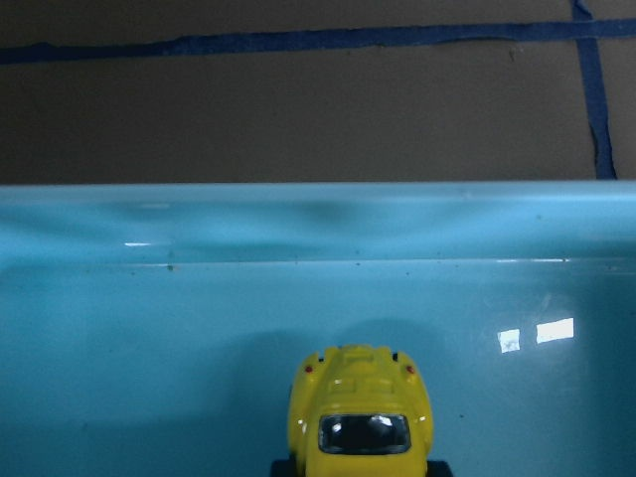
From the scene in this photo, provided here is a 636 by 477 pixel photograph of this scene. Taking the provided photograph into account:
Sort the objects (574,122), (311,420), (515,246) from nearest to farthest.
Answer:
1. (311,420)
2. (515,246)
3. (574,122)

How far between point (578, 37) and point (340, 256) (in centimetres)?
16.0

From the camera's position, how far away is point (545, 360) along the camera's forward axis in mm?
199

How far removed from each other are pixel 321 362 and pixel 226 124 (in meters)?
0.118

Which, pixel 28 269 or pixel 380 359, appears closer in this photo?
pixel 380 359

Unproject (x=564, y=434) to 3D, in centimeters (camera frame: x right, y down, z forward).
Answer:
(10.5, 8.4, 19.5)

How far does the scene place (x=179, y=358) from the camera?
19.5 centimetres

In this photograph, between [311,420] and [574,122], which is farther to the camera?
[574,122]

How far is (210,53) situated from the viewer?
21.6cm

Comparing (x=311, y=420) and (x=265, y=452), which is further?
(x=265, y=452)

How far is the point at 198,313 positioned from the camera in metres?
0.198

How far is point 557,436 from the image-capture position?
19.5 centimetres

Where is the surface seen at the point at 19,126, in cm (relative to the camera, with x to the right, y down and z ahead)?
(-13.7, -5.0, 20.9)

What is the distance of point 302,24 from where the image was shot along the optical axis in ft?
0.719

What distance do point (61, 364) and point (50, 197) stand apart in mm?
121

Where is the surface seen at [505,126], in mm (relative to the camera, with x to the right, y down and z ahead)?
(87, -52, 216)

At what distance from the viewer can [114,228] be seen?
13.3 centimetres

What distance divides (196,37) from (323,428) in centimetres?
18.2

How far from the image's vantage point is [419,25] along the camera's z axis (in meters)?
0.221

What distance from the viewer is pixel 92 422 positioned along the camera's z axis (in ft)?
0.625

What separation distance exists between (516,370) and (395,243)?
85mm

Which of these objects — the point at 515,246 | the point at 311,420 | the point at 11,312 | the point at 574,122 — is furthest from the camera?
the point at 574,122
